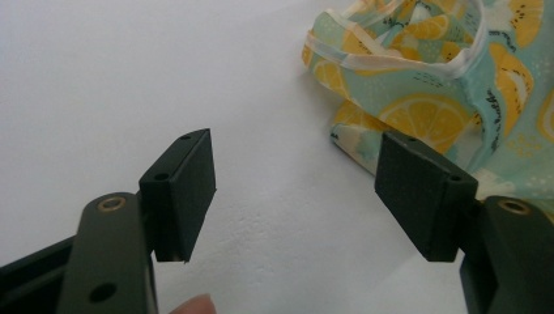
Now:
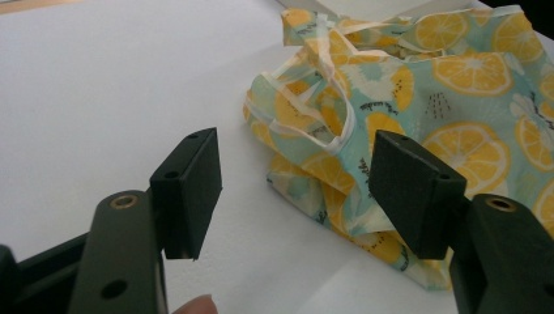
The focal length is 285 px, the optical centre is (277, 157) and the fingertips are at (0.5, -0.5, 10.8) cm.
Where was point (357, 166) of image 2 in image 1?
[485, 98]
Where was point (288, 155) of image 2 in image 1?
[363, 100]
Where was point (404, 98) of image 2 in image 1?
[527, 30]
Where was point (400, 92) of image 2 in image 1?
[521, 21]
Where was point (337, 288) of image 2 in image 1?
[420, 270]
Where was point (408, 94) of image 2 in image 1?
[533, 24]
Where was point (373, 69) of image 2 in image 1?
out of view
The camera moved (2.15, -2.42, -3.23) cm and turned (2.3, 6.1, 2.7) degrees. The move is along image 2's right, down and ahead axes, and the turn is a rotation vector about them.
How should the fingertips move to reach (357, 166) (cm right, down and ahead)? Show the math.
In image 1: (485, 98)
Lens distortion: small
Corrected for the turn = (485, 98) rotated by (-2.3, -6.1, -2.7) degrees = (438, 105)
Parallax in x = 438 - 357 = 81 px
Pixels from centre = 438 - 277 = 161 px
Depth = (focal length · move right - pixels from centre · move ahead) / parallax = (285 · 2.15 - 161 · (-3.23)) / 81 = (612.75 - (-520.03)) / 81 = 1132.78 / 81 = 14.0 cm
Right of the camera = (x - centre x) · depth / focal length = (357 - 277) · 14.0 / 285 = 3.9 cm
Down from the camera = (y - centre y) · depth / focal length = (166 - 157) · 14.0 / 285 = 0.4 cm
Offset = (right, down, depth) - fingertips = (3.9, 0.4, 14.0) - (0.5, -0.5, 10.8) = (3.4, 0.9, 3.2) cm
Is that point where the fingertips would close? no
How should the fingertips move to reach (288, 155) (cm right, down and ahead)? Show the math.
In image 1: (363, 100)
Lens distortion: small
Corrected for the turn = (363, 100) rotated by (-2.3, -6.1, -2.7) degrees = (328, 110)
Parallax in y = 110 - 155 = -45 px
Pixels from centre = 110 - 157 = -47 px
Depth = (focal length · move down - pixels from centre · move ahead) / parallax = (285 · (-2.42) - (-47) · (-3.23)) / (-45) = (-689.7 - 151.81) / (-45) = -841.51 / (-45) = 18.7 cm
Right of the camera = (x - centre x) · depth / focal length = (288 - 277) · 18.7 / 285 = 0.7 cm
Down from the camera = (y - centre y) · depth / focal length = (155 - 157) · 18.7 / 285 = -0.1 cm
Offset = (right, down, depth) - fingertips = (0.7, -0.1, 18.7) - (0.5, -0.5, 10.8) = (0.2, 0.4, 7.9) cm
Is that point where the fingertips would close? no
